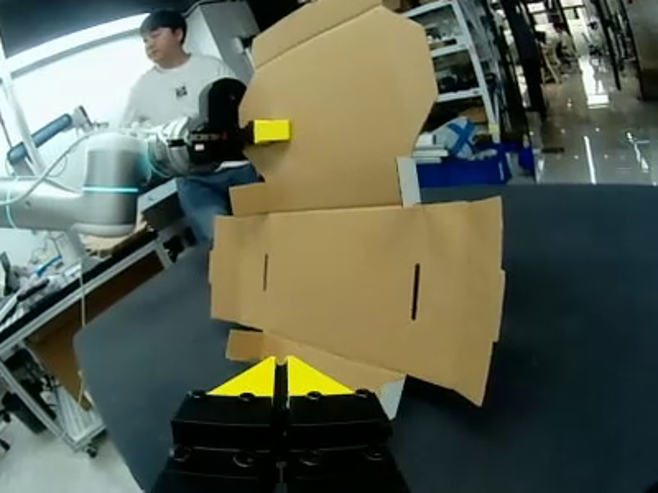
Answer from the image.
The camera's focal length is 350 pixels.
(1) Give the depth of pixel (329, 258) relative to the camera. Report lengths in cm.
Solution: Somewhere near 33 cm.
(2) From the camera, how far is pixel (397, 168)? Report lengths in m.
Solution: Roughly 0.25 m from the viewpoint.
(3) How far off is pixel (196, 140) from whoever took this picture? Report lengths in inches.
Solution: It's about 15 in away.
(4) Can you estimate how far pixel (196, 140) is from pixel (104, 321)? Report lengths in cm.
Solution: Straight line: 50 cm.
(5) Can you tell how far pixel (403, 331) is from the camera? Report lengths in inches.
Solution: 11 in.
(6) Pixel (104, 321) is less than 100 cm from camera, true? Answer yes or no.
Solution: Yes
